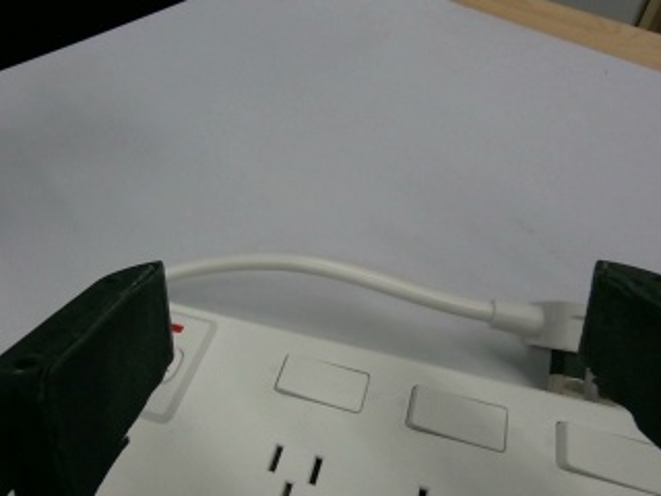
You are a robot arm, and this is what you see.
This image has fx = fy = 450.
Query: Camera-to-spot at pixel <240, 304> range (cm)? Just the number.
Result: 19.9
Query: Say the depth of the white power strip @ <395, 435>. Measure in cm. Just the number.
Result: 13.6
Query: Of the spot at pixel <451, 139> and the spot at pixel <131, 253>, which lies nearer to the camera?
Result: spot at pixel <131, 253>
Query: What's the range from the camera to the spot at pixel <308, 445> (cm)? Just the number.
Result: 13.6
Query: Which is the closer of the two, the spot at pixel <32, 149> or the spot at pixel <230, 220>?
Result: spot at pixel <230, 220>
Query: Distance, the spot at pixel <131, 253> to the spot at pixel <32, 149> (cm)? Just the number.
Result: 12.7
Query: Is the camera more than 10 cm away from the spot at pixel <441, 255>? (Y/N)
Result: Y.
